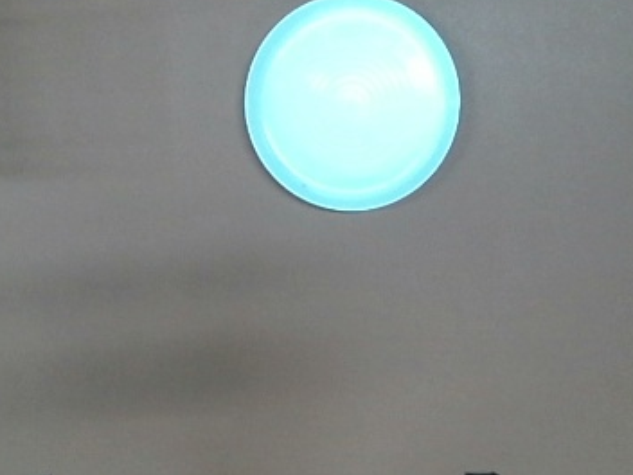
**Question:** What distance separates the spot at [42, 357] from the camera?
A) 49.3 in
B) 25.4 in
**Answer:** B

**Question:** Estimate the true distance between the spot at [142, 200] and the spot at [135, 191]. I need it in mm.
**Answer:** 10 mm

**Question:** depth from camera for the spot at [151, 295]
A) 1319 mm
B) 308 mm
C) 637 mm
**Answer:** C

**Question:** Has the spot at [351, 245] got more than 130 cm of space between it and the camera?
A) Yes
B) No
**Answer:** B

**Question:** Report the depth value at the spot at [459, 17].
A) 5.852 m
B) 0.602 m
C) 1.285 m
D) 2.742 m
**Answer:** B

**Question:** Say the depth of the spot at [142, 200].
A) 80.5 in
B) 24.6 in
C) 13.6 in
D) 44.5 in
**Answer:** B

